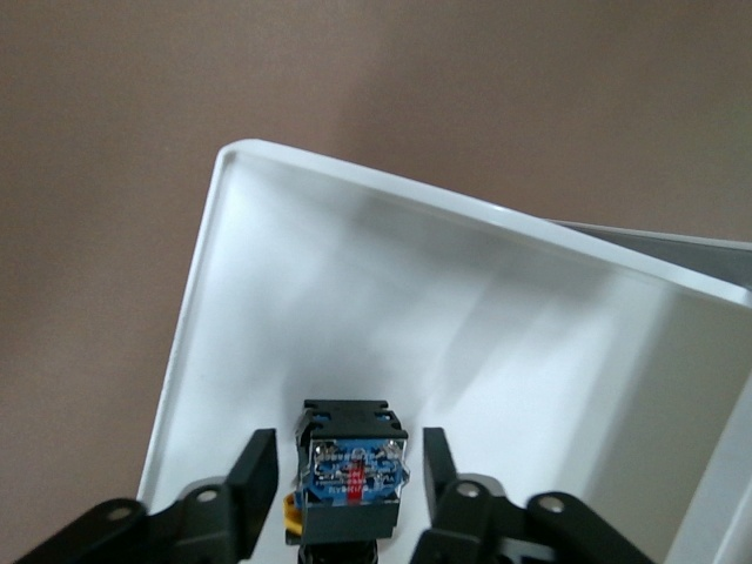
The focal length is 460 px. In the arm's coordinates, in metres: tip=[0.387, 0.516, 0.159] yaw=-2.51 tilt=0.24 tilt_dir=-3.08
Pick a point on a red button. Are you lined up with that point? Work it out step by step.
Red button: at (351, 476)
Spot straight below the gripper: (348, 449)
Gap right in the image ≈ 0.000 m
Gap up in the image ≈ -0.008 m
Image right, in the arm's axes = (cos(yaw), sin(yaw)) = (cos(-2.51), sin(-2.51)) = (-0.807, -0.590)
Image up, in the arm's axes = (-sin(yaw), cos(yaw)) = (0.590, -0.807)
Move = gap right × image right + gap up × image up = 0.000 × (-0.807, -0.590) + (-0.008) × (0.590, -0.807) = (-0.005, 0.006) m
Goal = tip + move = (0.387, 0.516) + (-0.005, 0.006) = (0.382, 0.522) m
Length of the move = √((-0.005)² + 0.006²) = 0.008 m
Lined up (within 0.02 m)? 0.008 < 0.02, so yes
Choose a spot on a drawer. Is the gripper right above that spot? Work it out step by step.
Drawer: at (212, 295)
Spot straight below the gripper: (348, 449)
Gap right in the image ≈ -0.046 m
Gap up in the image ≈ 0.052 m
Image right, in the arm's axes = (cos(yaw), sin(yaw)) = (cos(-2.51), sin(-2.51)) = (-0.807, -0.590)
Image up, in the arm's axes = (-sin(yaw), cos(yaw)) = (0.590, -0.807)
Move = gap right × image right + gap up × image up = -0.046 × (-0.807, -0.590) + 0.052 × (0.590, -0.807) = (0.068, -0.015) m
Goal = tip + move = (0.387, 0.516) + (0.068, -0.015) = (0.455, 0.501) m
Length of the move = √(0.068² + (-0.015)²) = 0.070 m
Lined up (within 0.02 m)? 0.070 ≥ 0.02, so no
